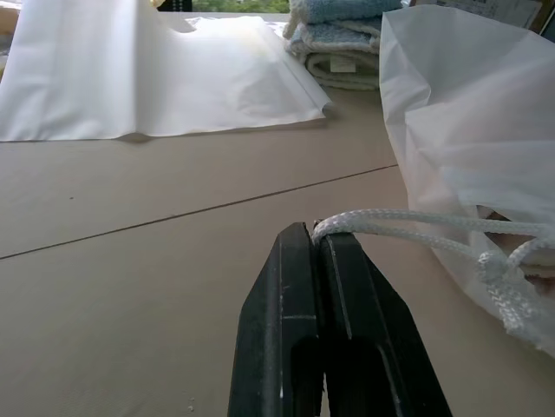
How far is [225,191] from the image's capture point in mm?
208

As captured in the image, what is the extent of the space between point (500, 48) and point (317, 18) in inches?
6.85

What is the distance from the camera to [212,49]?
33.7 cm

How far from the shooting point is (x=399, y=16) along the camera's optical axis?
227 mm

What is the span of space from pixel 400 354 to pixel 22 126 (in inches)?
10.12

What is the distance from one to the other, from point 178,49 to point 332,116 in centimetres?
16.4

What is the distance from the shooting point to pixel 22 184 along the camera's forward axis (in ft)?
0.62

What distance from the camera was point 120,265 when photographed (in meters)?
0.16

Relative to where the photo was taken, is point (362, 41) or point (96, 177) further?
point (362, 41)

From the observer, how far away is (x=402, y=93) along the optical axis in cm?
21.3

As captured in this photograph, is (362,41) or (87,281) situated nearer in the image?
(87,281)

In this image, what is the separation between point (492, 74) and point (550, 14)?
24.5 centimetres

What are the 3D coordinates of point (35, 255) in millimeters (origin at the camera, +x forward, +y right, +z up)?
(156, -111, -21)

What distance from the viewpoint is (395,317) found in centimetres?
6.3

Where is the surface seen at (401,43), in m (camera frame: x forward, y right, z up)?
(0.220, 0.082, 0.108)

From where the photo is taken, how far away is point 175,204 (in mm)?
193

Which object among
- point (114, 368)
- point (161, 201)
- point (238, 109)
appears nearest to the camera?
point (114, 368)

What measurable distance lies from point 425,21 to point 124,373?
26.1 centimetres

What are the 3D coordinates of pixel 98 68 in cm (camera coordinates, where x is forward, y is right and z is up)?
(25.3, -13.3, 10.6)

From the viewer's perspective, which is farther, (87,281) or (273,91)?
(273,91)

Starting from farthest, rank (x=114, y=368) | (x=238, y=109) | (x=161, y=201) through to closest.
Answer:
(x=238, y=109) > (x=161, y=201) > (x=114, y=368)

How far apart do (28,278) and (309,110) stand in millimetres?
225

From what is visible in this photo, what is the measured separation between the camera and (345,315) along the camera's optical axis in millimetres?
61
